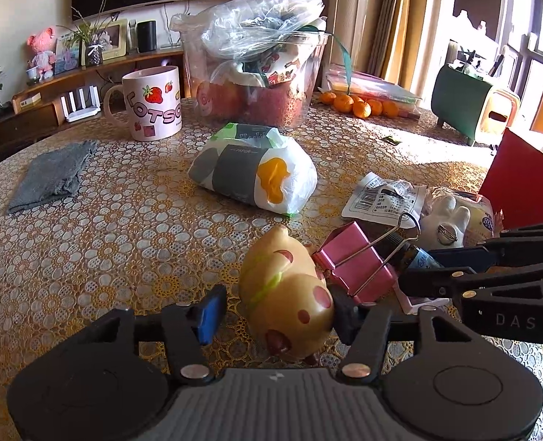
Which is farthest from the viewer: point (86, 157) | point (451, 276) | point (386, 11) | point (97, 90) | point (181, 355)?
point (97, 90)

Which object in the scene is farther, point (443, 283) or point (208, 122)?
point (208, 122)

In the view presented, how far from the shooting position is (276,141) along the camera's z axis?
0.750 ft

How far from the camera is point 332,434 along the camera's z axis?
0.039m

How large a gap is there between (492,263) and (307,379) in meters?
0.159

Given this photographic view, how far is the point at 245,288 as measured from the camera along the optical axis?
0.420 feet

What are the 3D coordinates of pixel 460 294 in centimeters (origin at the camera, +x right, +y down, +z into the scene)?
(9.3, 3.6, 10.9)

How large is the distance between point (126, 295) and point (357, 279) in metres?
0.155

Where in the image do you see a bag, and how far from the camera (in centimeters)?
(260, 29), 30.6 centimeters

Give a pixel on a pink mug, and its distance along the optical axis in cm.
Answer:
(150, 102), 30.9 cm

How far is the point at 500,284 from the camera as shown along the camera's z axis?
0.311 feet

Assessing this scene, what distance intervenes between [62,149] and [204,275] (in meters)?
0.323

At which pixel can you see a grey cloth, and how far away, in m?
(52,177), 0.255 m

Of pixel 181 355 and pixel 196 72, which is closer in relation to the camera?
pixel 181 355

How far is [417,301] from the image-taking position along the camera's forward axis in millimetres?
163

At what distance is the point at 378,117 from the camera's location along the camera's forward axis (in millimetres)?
479

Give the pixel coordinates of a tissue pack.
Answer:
(254, 172)

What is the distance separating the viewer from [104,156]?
31.3cm

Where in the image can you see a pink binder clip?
[351, 262]

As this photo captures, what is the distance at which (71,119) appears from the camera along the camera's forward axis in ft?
4.301

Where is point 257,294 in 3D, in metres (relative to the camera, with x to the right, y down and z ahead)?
(-0.006, 0.033, 0.120)

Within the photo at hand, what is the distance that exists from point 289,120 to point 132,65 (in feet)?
5.010
